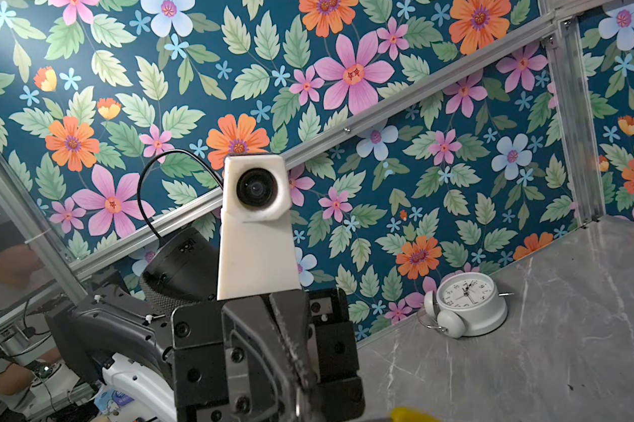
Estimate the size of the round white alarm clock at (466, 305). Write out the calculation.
Actual span ~ 11.9 cm
Edge pixels: (436, 323), (497, 289)
Span in pixels = sqrt((497 - 436)**2 + (323 - 289)**2) = 70 px
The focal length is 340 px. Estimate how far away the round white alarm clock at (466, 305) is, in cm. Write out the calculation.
Distance from the camera = focal length * actual span / span in pixels = 340 * 11.9 / 70 = 57.8 cm
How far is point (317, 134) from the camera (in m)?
0.66
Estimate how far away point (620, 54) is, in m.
0.57
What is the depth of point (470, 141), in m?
0.70
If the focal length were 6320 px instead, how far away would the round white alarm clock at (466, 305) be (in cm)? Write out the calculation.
Distance from the camera = focal length * actual span / span in pixels = 6320 * 11.9 / 70 = 1074.4 cm
